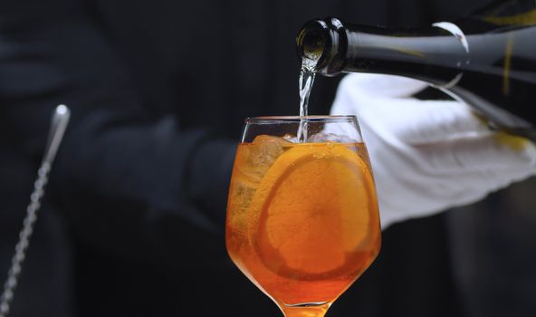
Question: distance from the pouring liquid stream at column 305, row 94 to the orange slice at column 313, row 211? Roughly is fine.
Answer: 7 cm

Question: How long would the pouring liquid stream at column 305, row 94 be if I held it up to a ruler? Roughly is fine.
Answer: 5 cm

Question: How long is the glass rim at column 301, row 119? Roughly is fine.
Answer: 6 cm

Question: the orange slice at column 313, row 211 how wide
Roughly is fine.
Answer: 8 cm

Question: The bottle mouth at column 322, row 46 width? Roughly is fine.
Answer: 3 cm

